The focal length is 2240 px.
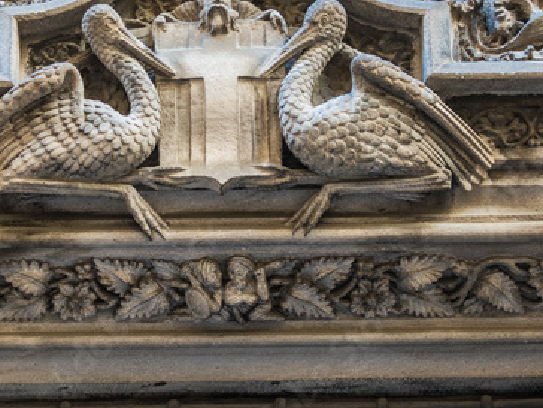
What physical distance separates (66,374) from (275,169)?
793mm

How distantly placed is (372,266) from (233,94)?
1.87 feet

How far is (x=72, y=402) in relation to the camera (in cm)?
594

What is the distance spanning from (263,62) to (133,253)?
603 millimetres

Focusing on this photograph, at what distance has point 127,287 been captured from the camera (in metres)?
5.81

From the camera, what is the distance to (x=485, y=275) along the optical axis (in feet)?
19.1

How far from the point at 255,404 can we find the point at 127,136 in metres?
0.83

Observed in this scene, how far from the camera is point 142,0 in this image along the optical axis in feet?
19.7

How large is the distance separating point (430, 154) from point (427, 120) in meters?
0.10

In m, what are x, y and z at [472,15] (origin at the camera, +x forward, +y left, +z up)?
(5.92, -0.53, 0.50)

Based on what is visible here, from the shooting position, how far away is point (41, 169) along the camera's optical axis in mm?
5624

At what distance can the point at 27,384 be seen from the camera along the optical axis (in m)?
5.90

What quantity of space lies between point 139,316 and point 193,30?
2.50ft

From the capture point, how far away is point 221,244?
5722mm

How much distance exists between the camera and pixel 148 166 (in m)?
5.72

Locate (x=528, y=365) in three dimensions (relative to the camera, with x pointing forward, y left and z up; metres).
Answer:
(5.92, -0.67, -0.42)

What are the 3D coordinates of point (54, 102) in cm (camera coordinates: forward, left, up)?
(569, 55, 26)

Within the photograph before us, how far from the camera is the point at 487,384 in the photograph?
5.95 metres
